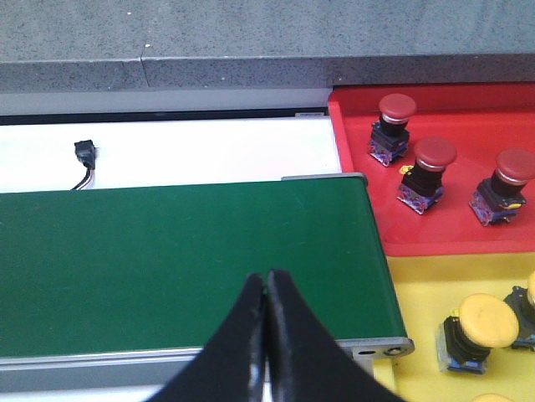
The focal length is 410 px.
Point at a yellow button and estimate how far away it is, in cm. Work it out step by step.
Pixel: (489, 322)
Endpoints: (460, 320), (517, 320)
Size in the image = 517 − 460 = 57 px
Real size ≈ 3.7 cm
Distance from the camera = focal length × real size / size in the image = 410 × 3.7 / 57 = 26.6 cm
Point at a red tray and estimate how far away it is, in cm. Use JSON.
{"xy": [486, 117], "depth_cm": 52.5}
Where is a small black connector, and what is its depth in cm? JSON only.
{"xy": [84, 148], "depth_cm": 48.7}
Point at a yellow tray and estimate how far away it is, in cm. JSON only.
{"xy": [431, 285], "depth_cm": 37.8}
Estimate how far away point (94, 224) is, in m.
0.35
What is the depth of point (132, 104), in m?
0.53
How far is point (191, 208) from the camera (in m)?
0.36
